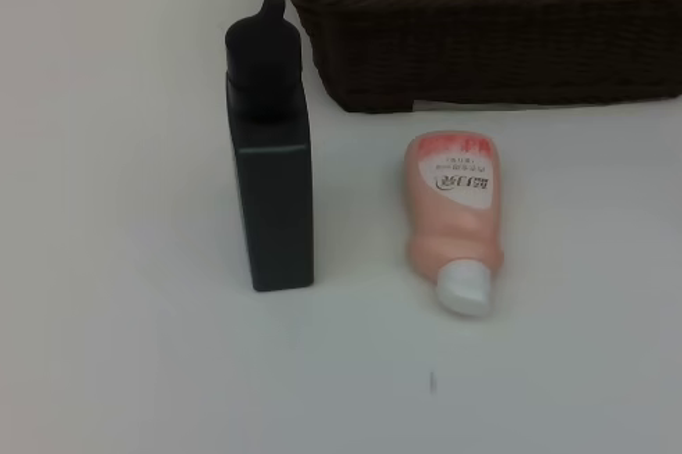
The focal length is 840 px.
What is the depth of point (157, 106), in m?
0.521
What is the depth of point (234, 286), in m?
0.448
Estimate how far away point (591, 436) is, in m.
0.412
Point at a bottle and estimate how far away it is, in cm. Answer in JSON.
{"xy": [271, 170], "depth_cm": 37.5}
